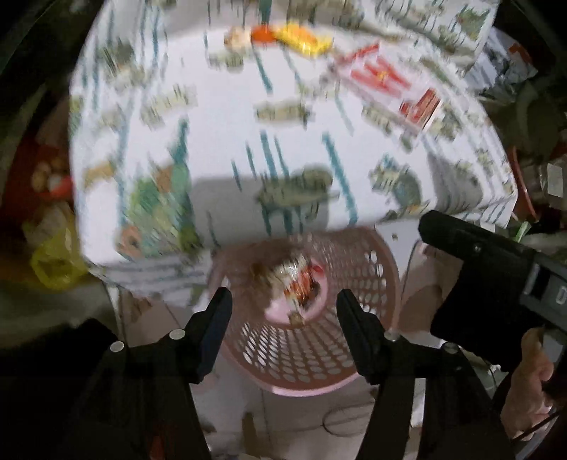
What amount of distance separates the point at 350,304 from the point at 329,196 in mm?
73

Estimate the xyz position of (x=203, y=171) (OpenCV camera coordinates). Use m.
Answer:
(-0.052, -0.043, 0.134)

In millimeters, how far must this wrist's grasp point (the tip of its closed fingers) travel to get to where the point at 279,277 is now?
312

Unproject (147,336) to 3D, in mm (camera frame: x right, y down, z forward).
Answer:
(-284, 213, 360)

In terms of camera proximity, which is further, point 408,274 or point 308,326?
point 408,274

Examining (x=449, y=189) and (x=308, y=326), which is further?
(x=308, y=326)

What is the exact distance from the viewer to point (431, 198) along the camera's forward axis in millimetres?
150

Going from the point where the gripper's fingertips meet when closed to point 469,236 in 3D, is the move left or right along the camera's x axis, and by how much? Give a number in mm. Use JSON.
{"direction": "right", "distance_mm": 92}

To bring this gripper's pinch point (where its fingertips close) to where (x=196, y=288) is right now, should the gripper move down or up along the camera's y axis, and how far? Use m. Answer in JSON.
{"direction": "down", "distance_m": 0.046}

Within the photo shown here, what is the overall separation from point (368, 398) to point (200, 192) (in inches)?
24.48

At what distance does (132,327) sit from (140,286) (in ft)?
0.939

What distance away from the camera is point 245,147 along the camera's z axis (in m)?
0.140

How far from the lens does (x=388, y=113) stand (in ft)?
0.529

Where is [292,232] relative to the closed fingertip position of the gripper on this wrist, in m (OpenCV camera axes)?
(0.007, -0.037, 0.006)

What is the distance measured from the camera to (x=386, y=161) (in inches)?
5.91

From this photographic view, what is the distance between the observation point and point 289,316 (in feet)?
1.445

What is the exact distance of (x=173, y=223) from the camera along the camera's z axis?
12.6 cm

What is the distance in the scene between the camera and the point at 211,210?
0.130 meters

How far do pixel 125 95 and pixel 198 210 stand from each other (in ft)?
0.532

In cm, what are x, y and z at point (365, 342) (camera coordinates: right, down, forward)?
(3.2, 4.1, 7.3)

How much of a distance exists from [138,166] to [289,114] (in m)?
0.121

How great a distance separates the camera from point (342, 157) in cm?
14.6

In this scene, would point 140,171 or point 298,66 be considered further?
point 298,66

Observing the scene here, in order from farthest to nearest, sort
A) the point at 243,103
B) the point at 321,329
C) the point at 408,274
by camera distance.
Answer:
1. the point at 408,274
2. the point at 321,329
3. the point at 243,103

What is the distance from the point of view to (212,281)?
0.765 feet

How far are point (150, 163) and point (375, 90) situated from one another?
211 millimetres

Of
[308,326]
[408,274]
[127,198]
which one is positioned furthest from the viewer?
[408,274]
